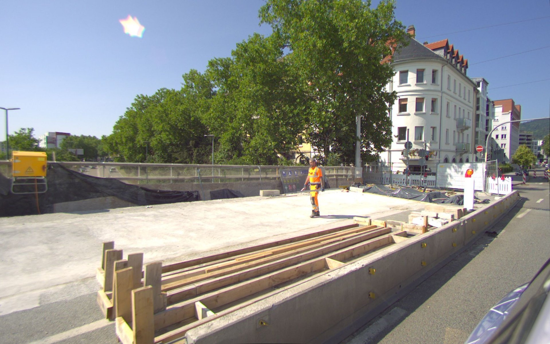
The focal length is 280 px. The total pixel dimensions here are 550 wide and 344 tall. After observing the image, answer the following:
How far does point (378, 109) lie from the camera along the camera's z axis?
2348cm

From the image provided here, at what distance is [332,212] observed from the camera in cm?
983

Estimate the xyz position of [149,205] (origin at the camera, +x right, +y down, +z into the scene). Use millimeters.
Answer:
(-4103, 1195, 9617)

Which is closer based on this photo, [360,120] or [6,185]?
[6,185]

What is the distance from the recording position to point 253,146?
22.7 m

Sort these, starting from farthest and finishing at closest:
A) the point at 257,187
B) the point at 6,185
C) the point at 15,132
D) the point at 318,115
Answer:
the point at 15,132 → the point at 318,115 → the point at 257,187 → the point at 6,185

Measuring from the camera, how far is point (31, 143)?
4007 centimetres

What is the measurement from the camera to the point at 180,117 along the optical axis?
3969 centimetres

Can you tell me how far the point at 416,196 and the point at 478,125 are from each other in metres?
44.0

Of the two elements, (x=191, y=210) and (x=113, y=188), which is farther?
(x=113, y=188)

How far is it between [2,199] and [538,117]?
36.8 m

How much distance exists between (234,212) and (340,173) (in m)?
12.7

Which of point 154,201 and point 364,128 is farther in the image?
point 364,128

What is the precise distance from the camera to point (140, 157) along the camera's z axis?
221 ft

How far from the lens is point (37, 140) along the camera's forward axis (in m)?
42.1

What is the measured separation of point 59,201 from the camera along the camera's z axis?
29.0ft

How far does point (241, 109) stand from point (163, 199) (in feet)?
59.0

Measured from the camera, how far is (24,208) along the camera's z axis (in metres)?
8.28

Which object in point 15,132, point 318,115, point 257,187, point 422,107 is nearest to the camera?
point 257,187

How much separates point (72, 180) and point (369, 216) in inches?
379

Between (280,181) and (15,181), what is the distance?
10.9m

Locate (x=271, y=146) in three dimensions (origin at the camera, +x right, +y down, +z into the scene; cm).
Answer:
(-1, -166, 2201)

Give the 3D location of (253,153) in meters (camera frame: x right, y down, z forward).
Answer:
(-1.61, -1.32, 26.15)
